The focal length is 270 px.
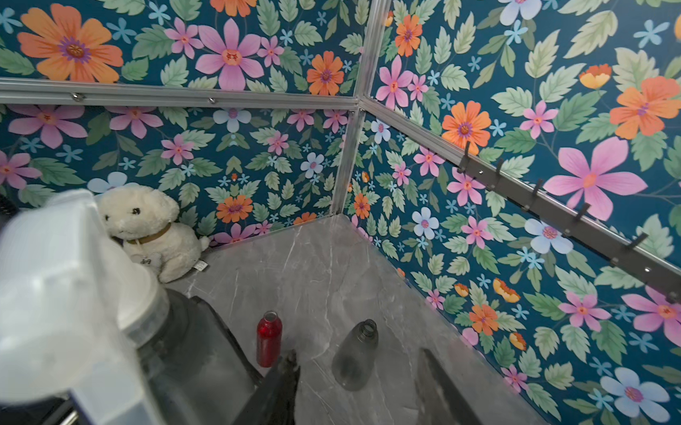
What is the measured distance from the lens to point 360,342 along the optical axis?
1.645ft

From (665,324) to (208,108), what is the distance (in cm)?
93.4

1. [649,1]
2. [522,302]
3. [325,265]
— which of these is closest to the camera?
[649,1]

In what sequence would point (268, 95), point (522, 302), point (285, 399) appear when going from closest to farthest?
point (285, 399), point (522, 302), point (268, 95)

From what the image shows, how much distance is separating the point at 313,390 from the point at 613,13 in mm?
781

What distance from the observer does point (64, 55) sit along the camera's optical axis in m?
0.449

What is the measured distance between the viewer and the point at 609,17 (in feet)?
1.286

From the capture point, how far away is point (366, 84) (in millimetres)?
810

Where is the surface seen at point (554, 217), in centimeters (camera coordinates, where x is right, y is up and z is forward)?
(38.9, -0.9, 47.9)

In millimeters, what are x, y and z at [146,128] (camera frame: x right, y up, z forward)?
(-404, 165, 571)

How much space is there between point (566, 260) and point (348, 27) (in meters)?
0.717

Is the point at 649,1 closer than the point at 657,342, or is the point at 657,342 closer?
the point at 649,1

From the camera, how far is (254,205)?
0.843m

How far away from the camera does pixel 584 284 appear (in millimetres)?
493

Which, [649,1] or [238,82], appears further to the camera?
[238,82]

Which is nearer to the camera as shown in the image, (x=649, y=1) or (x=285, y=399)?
(x=285, y=399)

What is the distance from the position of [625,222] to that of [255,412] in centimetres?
59.6

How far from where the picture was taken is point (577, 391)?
533 mm

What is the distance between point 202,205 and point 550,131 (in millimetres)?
805

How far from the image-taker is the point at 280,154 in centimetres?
79.8

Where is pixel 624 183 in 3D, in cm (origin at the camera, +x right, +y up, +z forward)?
(44.8, 4.3, 41.2)

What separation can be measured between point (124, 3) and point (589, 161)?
0.817m

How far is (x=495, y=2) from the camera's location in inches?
20.19
